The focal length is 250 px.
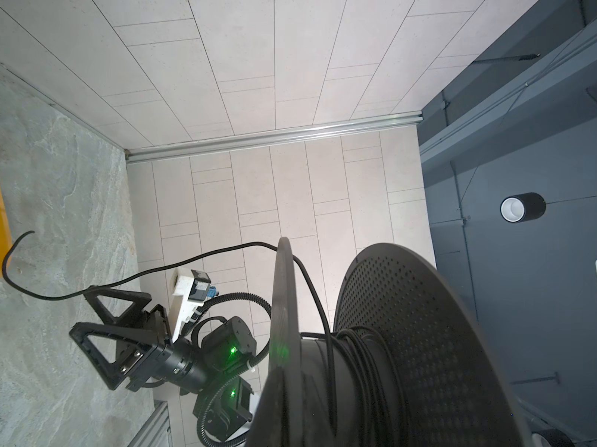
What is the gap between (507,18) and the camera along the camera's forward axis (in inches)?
21.08

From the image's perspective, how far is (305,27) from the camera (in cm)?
47.2

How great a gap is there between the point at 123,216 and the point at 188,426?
2.094 ft

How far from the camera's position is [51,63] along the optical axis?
436mm

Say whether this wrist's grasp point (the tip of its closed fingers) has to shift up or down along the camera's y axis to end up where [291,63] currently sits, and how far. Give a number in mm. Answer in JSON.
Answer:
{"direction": "up", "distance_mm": 376}

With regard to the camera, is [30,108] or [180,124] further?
[180,124]

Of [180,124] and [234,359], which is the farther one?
[180,124]

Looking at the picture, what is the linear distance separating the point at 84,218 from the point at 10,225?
159mm

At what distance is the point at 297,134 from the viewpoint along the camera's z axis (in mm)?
837

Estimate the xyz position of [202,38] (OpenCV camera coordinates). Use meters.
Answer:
(-0.173, -0.308, 0.456)

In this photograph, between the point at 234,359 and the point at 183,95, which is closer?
the point at 234,359

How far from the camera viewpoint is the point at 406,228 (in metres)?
0.88

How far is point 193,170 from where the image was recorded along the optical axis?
0.81 meters

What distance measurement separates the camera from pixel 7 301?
0.34 m

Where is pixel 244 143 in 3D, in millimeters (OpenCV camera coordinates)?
(-180, -240, 821)

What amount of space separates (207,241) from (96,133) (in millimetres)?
397

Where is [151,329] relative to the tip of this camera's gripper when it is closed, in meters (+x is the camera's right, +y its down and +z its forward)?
(-0.181, 0.070, 0.210)

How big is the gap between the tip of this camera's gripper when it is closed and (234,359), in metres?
0.30

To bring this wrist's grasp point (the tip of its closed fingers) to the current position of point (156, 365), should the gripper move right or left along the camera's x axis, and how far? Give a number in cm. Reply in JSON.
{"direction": "left", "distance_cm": 17.0}

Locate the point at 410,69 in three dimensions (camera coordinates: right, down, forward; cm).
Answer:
(27.0, -34.8, 64.6)

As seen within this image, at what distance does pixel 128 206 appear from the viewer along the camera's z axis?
704mm

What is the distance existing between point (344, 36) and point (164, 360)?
601 mm

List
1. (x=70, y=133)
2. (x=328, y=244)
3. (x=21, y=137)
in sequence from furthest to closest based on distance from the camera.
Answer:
(x=328, y=244) > (x=70, y=133) > (x=21, y=137)

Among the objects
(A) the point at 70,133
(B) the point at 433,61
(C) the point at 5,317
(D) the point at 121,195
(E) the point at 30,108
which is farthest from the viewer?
(D) the point at 121,195

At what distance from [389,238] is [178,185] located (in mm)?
722

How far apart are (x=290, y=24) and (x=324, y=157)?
0.43m

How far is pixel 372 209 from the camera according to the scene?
0.87 metres
